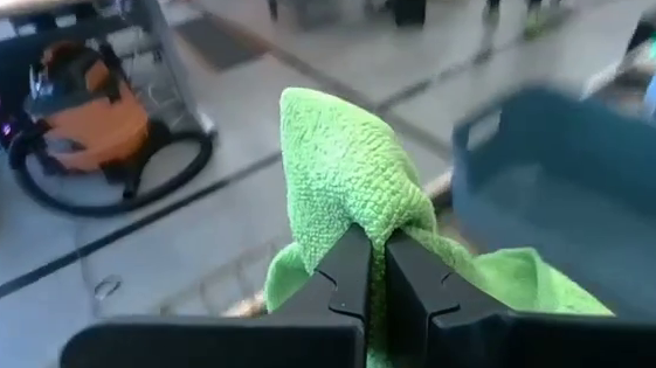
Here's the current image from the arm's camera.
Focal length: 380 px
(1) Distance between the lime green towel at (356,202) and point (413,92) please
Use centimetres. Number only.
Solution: 245.3
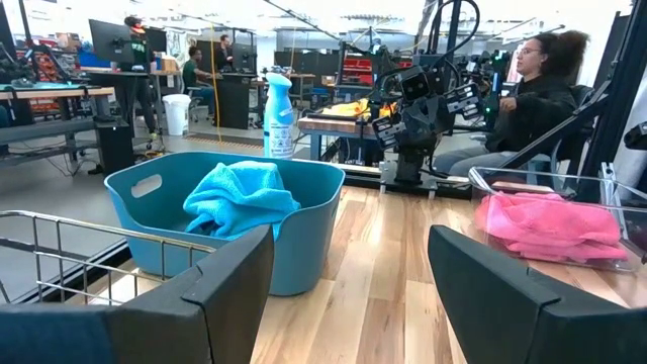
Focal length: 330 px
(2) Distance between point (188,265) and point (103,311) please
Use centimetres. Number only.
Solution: 37.1
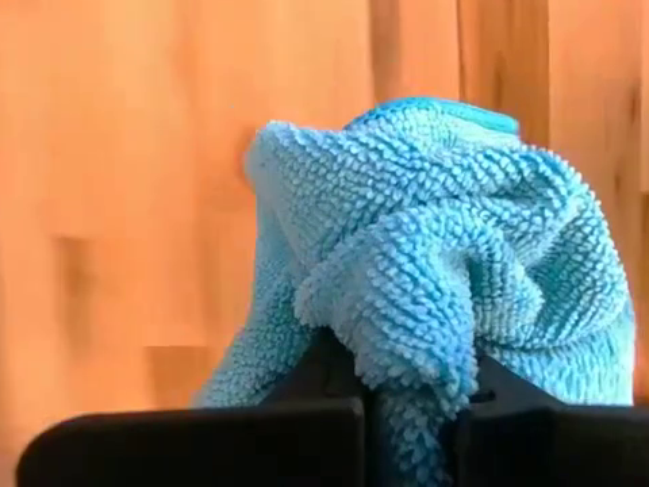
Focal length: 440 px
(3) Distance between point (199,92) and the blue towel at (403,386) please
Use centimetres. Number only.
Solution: 21.1
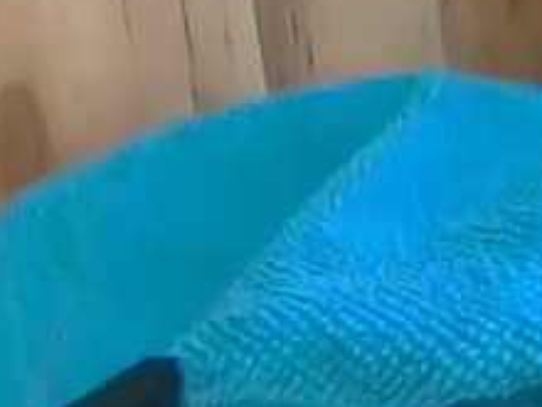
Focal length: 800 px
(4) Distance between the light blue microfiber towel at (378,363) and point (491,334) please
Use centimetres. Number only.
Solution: 1.4
